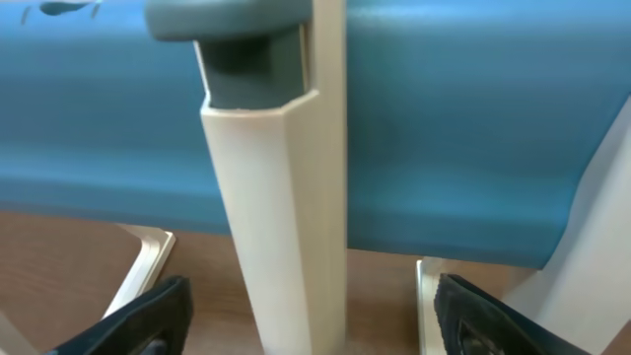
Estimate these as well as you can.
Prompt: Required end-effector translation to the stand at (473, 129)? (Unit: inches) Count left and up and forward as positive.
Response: (-1.5, 1.9, 0.0)

